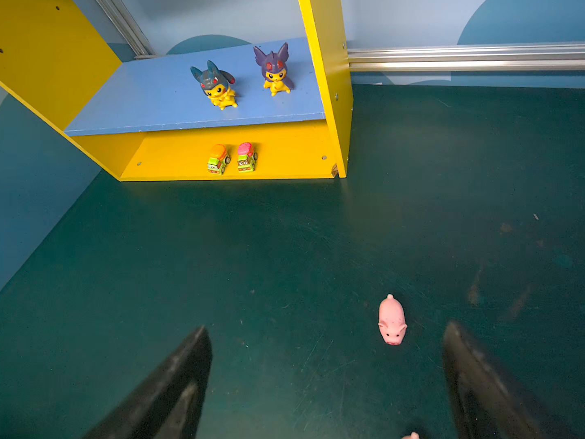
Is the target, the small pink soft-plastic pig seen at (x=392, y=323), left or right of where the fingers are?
Right
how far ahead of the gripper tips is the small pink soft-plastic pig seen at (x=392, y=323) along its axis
16.6 centimetres
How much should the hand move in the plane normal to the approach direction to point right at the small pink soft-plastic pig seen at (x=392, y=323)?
8.8 centimetres right / 19.8 centimetres down
